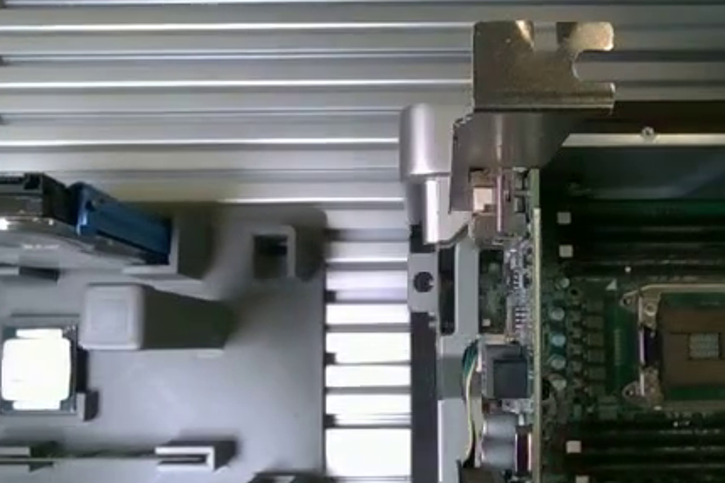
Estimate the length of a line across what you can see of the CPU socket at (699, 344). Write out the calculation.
Physical span ≈ 7.6 cm
Opposite edges: (699, 284), (701, 407)
Span in the image = √((701 - 699)² + (407 - 284)²) = 123 px
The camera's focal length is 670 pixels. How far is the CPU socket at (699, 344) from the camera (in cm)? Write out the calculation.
Depth = focal length · physical span / span in the image = 670 · 7.6 / 123 = 41.4 cm
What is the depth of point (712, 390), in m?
0.405
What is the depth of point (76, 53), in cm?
44.7
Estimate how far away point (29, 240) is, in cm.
30.9
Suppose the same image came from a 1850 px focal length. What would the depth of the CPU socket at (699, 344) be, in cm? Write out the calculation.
Depth = focal length · physical span / span in the image = 1850 · 7.6 / 123 = 114.3 cm
